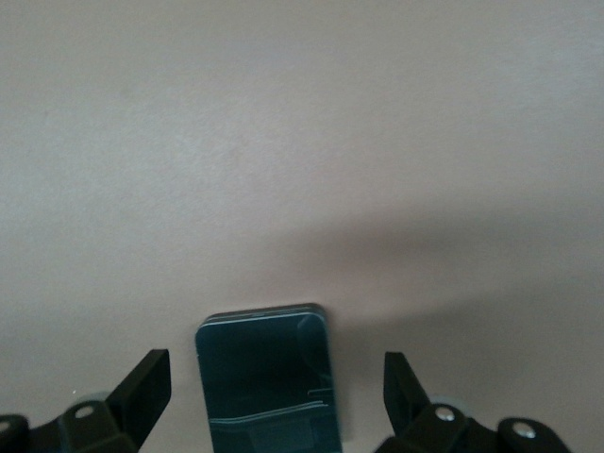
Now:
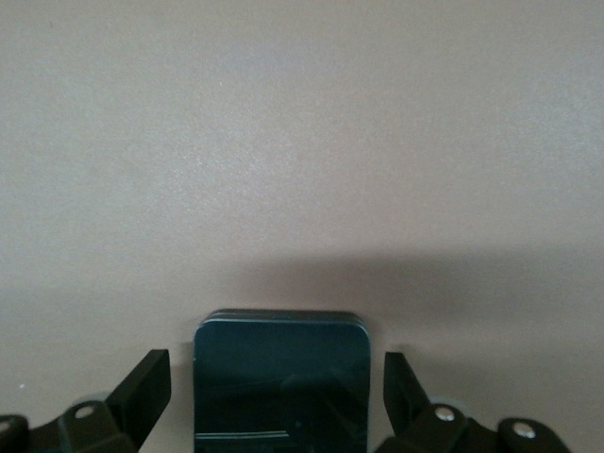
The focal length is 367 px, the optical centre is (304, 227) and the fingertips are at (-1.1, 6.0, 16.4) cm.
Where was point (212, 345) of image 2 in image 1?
[212, 344]
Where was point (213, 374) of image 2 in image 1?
[217, 368]
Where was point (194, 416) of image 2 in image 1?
[206, 405]
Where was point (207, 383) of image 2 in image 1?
[213, 377]
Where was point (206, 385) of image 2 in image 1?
[212, 379]
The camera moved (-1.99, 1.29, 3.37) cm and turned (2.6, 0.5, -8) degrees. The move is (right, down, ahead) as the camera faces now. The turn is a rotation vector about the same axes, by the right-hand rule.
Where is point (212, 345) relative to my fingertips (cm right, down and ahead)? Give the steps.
In image 1: (212, 344)
Lens distortion: small
With the camera's turn undone = (212, 344) rotated by (-2.6, -0.5, 8) degrees = (190, 348)
Disparity in x = 190 − 212 = -22 px
Pixels from centre = 190 − 304 = -114 px
Depth = (focal length × move right − pixels from centre × move ahead) / disparity = (367 × (-1.99) − (-114) × 3.37) / (-22) = (-730.33 − (-384.18)) / (-22) = -346.15 / (-22) = 15.7 cm
Right of the camera = (x − centre x) × depth / focal length = (212 − 304) × 15.7 / 367 = -3.9 cm
Down from the camera = (y − centre y) × depth / focal length = (345 − 227) × 15.7 / 367 = 5.0 cm
From the fingertips = (right, down, depth) − fingertips = (-3.9, 5.0, 15.7) − (-1.1, 6.0, 16.4) = (-2.8, -1.0, -0.7) cm
If I closed now, would that point be between the fingertips? maybe
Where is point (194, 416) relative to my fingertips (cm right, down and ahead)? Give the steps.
In image 1: (206, 405)
Lens distortion: small
With the camera's turn undone = (206, 405) rotated by (-2.6, -0.5, 8) degrees = (175, 410)
Disparity in x = 175 − 194 = -19 px
Pixels from centre = 175 − 304 = -129 px
Depth = (focal length × move right − pixels from centre × move ahead) / disparity = (367 × (-1.99) − (-129) × 3.37) / (-19) = (-730.33 − (-434.73)) / (-19) = -295.6 / (-19) = 15.6 cm
Right of the camera = (x − centre x) × depth / focal length = (194 − 304) × 15.6 / 367 = -4.7 cm
Down from the camera = (y − centre y) × depth / focal length = (416 − 227) × 15.6 / 367 = 8.0 cm
From the fingertips = (right, down, depth) − fingertips = (-4.7, 8.0, 15.6) − (-1.1, 6.0, 16.4) = (-3.6, 2.0, -0.8) cm
If I closed now, would that point be between the fingertips? no
